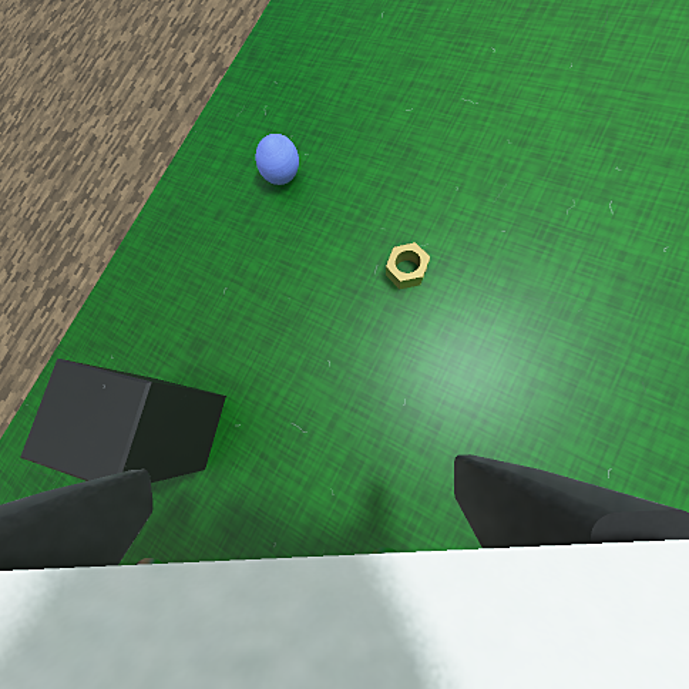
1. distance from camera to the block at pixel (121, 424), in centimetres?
14.4 centimetres or so.
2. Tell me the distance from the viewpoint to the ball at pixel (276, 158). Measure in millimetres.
It's 238 millimetres away.
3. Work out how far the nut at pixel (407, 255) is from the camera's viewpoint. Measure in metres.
Roughly 0.228 metres from the viewpoint.
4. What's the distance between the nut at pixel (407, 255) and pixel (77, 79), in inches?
Roughly 76.7 inches in a straight line.
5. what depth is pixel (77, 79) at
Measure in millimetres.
The camera is 1351 millimetres from pixel (77, 79).
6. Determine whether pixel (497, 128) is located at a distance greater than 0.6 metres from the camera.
no
